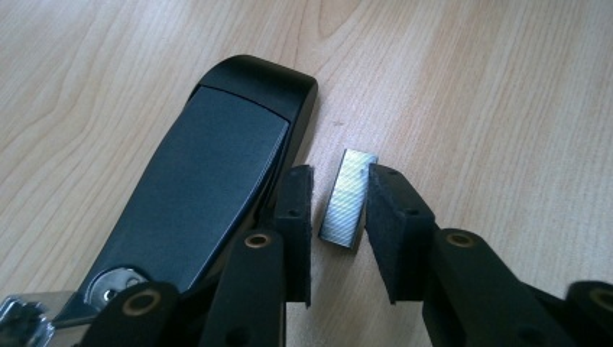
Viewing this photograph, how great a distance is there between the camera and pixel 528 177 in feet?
0.371

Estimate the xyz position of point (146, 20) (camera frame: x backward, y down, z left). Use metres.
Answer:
(-0.168, -0.082, 0.087)

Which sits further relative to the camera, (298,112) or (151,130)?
(151,130)

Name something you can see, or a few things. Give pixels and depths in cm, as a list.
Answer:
- black stapler (210, 174): 11.5 cm

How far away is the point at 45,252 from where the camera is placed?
0.446ft

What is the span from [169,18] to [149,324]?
16.4 cm

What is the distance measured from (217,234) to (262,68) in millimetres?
70

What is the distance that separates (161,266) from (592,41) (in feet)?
0.607

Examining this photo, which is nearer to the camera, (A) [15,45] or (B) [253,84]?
(B) [253,84]

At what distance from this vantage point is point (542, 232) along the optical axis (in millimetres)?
107

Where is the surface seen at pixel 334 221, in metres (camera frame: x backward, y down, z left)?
(-0.111, 0.017, -0.010)

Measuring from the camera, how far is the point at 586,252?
0.338ft

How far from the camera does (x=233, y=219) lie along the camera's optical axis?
0.109 meters

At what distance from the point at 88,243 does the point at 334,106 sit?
0.121 meters

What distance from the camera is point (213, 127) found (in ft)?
0.395

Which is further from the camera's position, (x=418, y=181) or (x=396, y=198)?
(x=418, y=181)

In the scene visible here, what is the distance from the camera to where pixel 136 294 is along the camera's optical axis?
61mm

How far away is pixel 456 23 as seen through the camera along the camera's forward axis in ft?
0.449
